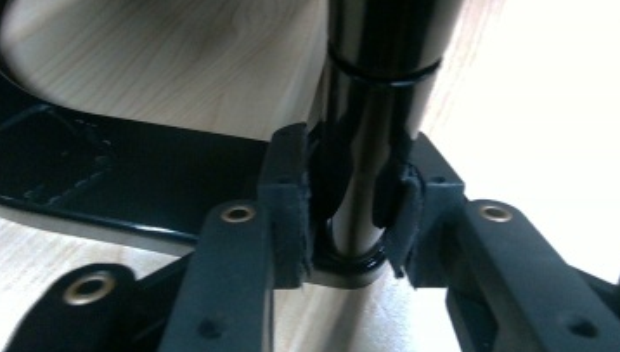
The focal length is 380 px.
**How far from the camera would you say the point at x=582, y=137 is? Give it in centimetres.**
Around 13.7 cm

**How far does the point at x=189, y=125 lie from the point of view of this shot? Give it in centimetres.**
Around 14.2 cm

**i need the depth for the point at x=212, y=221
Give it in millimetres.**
Around 71 mm

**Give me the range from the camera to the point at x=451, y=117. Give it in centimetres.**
Around 14.2 cm

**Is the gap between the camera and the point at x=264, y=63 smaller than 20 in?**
Yes

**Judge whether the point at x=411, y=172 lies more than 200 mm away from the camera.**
No

